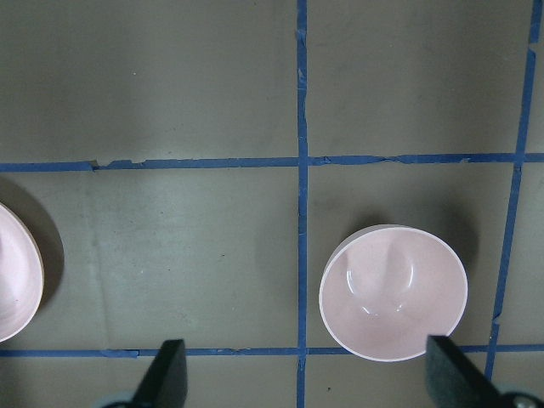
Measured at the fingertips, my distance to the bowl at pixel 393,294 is 334 millimetres.
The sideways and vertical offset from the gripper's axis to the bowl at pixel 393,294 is 128 millimetres right and 77 millimetres down.
